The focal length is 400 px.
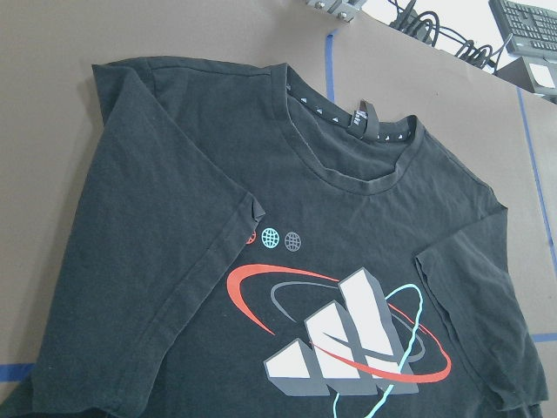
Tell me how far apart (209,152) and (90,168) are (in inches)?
3.81

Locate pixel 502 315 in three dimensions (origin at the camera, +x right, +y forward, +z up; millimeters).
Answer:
(249, 450, -116)

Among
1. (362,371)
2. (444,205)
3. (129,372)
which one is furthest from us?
(444,205)

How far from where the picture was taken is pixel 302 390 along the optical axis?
334 millimetres

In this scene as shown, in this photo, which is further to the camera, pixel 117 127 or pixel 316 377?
pixel 316 377

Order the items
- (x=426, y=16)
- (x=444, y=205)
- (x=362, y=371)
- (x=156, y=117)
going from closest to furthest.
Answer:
(x=156, y=117) → (x=362, y=371) → (x=444, y=205) → (x=426, y=16)

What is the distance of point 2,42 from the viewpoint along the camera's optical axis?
29.0 centimetres

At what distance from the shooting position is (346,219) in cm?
40.5

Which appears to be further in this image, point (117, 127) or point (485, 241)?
point (485, 241)

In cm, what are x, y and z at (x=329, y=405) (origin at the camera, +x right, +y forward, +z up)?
(4.3, 34.2, -16.4)

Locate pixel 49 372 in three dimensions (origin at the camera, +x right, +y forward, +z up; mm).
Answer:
(-136, 238, -95)

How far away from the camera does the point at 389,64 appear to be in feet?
1.688

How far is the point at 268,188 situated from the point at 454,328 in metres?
0.259

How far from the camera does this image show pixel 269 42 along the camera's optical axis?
42.1 centimetres

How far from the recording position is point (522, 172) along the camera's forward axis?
0.612m

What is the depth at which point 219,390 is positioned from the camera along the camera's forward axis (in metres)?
0.300

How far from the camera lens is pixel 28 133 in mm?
284

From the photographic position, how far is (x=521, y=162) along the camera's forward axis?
61.9cm

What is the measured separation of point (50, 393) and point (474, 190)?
0.502m

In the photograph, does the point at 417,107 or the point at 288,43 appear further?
the point at 417,107

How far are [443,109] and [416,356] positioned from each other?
0.330m

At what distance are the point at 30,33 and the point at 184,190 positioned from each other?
16.3cm

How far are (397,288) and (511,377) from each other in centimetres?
15.8
